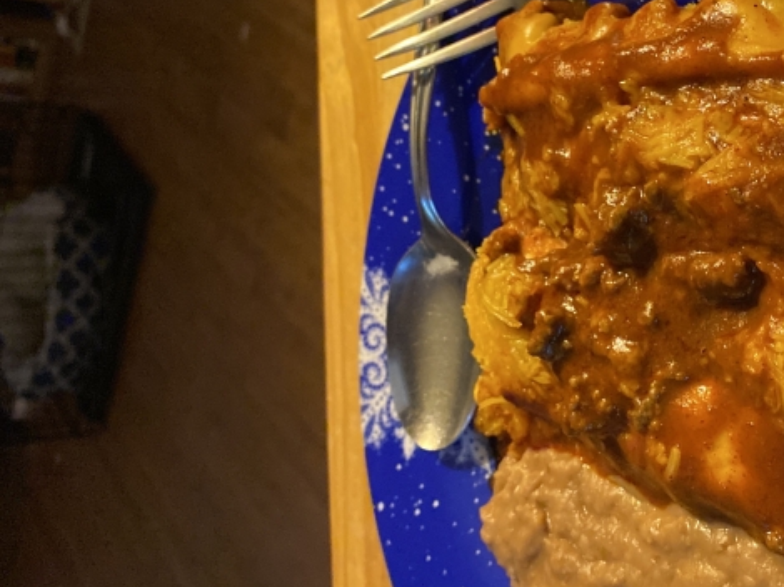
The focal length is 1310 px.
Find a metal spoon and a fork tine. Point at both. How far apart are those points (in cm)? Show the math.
Metal spoon: pixel (436, 249), depth ≈ 36.1 cm
Fork tine: pixel (451, 25), depth ≈ 34.6 cm
Offset in the image plane ≈ 6.0 cm
Depth offset = 36.1 - 34.6 = 1.5 cm
Distance = √(offset in the image plane² + depth offset²) = √(6.0² + 1.5²) = 6.2 cm
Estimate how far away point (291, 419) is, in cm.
43.5
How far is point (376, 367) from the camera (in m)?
0.373
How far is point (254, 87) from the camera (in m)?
0.458
